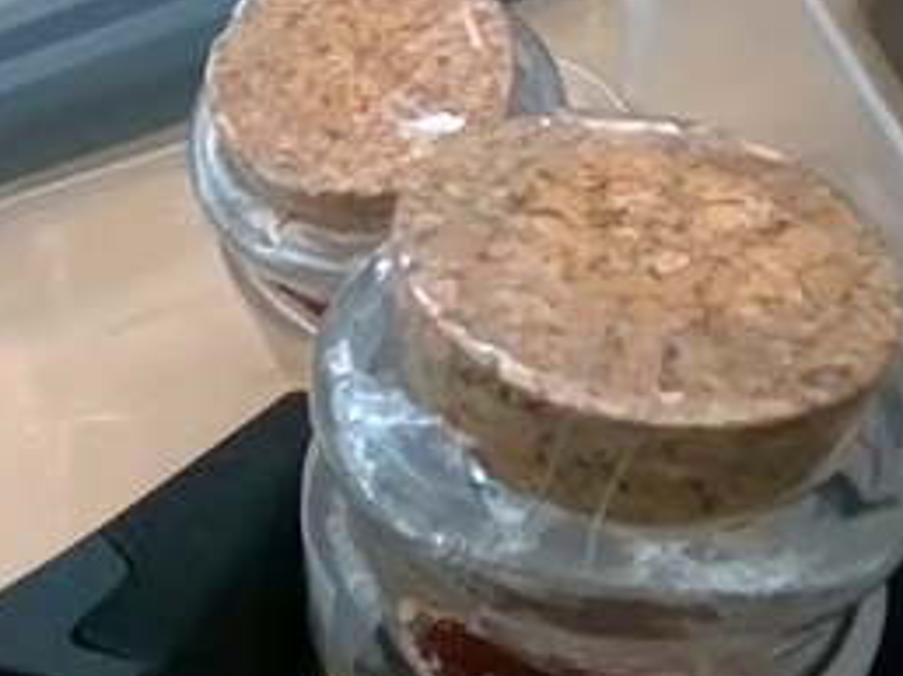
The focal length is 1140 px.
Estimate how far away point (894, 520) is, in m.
0.07
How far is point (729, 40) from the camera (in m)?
0.19
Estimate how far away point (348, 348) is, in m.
0.07
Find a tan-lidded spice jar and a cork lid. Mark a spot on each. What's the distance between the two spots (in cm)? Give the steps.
Tan-lidded spice jar: pixel (624, 464), depth ≈ 6.2 cm
Cork lid: pixel (645, 288), depth ≈ 6.7 cm
Offset in the image plane ≈ 1.0 cm
Depth offset = 6.7 - 6.2 = 0.5 cm
Distance = √(offset in the image plane² + depth offset²) = √(1.0² + 0.5²) = 1.1 cm
